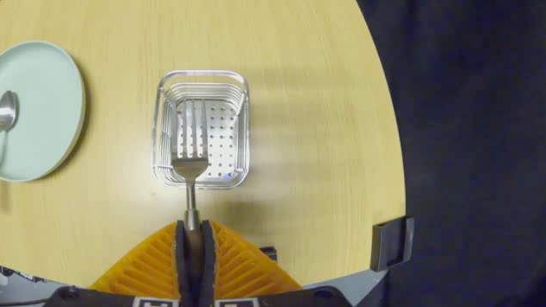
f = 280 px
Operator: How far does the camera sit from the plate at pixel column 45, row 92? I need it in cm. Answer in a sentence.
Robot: The range from the camera to the plate at pixel column 45, row 92 is 25.4 centimeters.
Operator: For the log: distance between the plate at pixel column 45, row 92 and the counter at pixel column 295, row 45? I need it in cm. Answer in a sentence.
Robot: The vector from the plate at pixel column 45, row 92 to the counter at pixel column 295, row 45 has a length of 33.4 centimeters.
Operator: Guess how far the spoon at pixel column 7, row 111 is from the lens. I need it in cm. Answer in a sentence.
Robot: In camera coordinates, the spoon at pixel column 7, row 111 has a depth of 23.3 centimeters.
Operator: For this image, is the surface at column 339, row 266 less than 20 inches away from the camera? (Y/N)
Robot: Y
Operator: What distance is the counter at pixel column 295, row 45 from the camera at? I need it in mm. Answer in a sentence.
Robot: The distance between the lens and the counter at pixel column 295, row 45 is 333 millimeters.
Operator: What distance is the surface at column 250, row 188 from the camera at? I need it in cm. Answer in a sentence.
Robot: The z-distance from the camera to the surface at column 250, row 188 is 30.5 centimeters.
